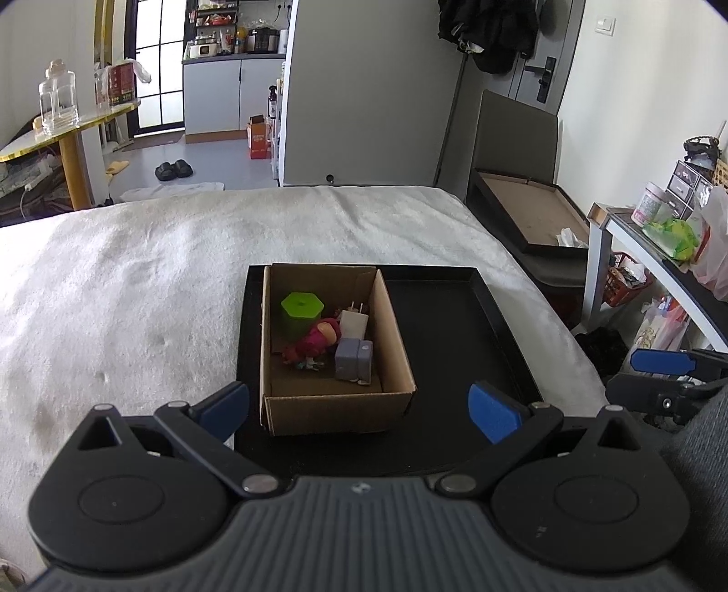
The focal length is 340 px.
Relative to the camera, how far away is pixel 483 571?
0.119ft

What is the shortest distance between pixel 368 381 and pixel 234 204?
56.8 centimetres

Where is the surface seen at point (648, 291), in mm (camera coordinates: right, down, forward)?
(841, -32, 708)

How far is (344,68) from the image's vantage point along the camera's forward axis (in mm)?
1344

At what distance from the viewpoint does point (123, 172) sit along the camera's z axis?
1.879 meters

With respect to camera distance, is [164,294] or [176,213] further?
[176,213]

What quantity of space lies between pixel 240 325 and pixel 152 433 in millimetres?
402

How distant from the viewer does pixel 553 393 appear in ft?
1.442

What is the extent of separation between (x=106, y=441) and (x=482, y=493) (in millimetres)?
97

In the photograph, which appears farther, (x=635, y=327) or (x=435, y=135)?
(x=435, y=135)

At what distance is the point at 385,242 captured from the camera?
0.692 m

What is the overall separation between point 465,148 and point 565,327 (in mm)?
1370

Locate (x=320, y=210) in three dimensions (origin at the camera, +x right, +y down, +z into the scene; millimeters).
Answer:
(-88, -213, 760)

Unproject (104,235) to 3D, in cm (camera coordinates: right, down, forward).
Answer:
(-57.7, -15.2, 59.9)

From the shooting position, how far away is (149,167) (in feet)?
6.415

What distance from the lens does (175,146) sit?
7.509 feet

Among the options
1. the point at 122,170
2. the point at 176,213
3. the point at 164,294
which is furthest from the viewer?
the point at 122,170

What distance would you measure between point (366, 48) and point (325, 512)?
69.44 inches

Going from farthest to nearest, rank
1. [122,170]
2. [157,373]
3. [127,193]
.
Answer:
1. [122,170]
2. [127,193]
3. [157,373]

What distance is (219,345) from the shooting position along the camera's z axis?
1.413ft

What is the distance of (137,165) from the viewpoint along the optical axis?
196.9 cm

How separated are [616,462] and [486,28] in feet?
5.056

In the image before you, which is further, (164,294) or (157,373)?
(164,294)
